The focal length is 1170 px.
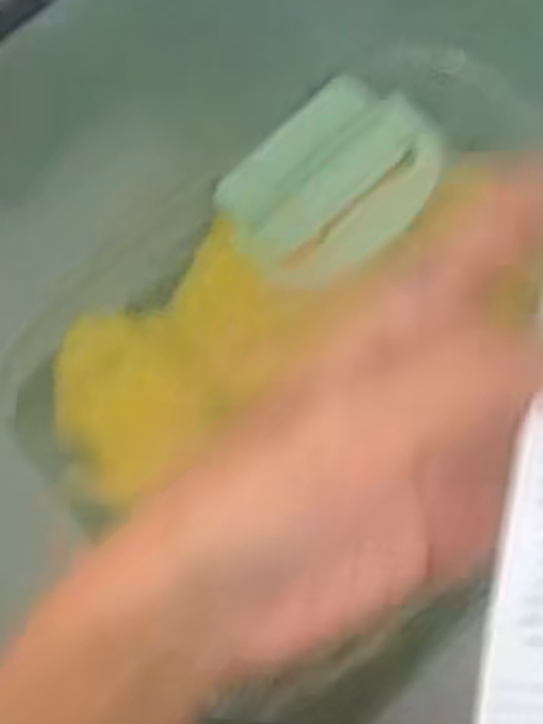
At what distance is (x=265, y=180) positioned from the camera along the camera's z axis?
17.85 inches

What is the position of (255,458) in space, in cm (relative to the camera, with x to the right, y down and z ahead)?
(-0.3, 1.9, 23.3)

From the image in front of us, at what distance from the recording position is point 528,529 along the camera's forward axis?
0.832ft

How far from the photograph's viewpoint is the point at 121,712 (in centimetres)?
27.3

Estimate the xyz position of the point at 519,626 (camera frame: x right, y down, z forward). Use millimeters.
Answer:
(54, 58, 257)

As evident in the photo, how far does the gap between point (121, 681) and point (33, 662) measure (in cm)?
2.1

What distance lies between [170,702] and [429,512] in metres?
0.076

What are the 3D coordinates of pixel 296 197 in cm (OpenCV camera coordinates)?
(1.0, -6.3, 45.8)

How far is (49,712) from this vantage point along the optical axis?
272mm

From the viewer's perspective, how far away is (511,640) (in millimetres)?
257

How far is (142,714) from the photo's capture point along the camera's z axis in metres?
0.275

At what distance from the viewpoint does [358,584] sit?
274 millimetres

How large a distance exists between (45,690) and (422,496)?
0.324 feet

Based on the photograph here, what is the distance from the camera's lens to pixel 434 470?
0.274 meters

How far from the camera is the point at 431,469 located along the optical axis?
27.4cm
